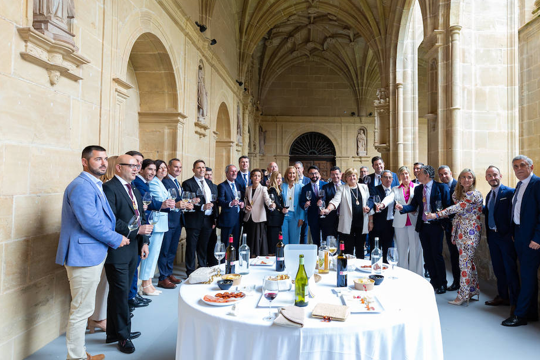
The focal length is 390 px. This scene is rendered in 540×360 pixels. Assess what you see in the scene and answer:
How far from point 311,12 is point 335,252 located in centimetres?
1340

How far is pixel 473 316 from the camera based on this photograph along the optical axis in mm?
3617

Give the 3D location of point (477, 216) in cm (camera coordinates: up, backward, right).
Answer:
(-39, -391, 220)

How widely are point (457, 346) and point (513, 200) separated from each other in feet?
4.87

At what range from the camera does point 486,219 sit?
3.95 metres

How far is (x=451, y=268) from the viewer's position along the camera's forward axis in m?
5.70

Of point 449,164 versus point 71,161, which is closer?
point 71,161

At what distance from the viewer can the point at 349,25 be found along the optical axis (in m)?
14.0

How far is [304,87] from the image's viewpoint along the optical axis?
18909mm

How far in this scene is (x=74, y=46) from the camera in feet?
11.8

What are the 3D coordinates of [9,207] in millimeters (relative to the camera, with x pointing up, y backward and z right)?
(-194, -3081, -1853)

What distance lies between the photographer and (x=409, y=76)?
1052 centimetres

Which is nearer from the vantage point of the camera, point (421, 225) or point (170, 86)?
point (421, 225)

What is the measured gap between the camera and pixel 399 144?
10.2 m

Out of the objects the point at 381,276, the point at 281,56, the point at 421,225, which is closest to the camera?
the point at 381,276

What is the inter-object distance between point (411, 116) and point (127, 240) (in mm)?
9159

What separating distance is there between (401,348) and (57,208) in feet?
10.1

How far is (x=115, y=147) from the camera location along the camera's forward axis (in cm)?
471

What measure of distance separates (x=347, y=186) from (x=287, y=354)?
362cm

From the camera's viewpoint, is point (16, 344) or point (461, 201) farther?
point (461, 201)

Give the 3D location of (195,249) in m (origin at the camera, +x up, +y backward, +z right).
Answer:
(-0.97, -5.64, -1.01)

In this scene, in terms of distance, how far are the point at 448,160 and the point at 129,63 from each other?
5579mm

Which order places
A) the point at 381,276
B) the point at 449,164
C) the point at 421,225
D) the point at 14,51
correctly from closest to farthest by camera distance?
1. the point at 381,276
2. the point at 14,51
3. the point at 421,225
4. the point at 449,164
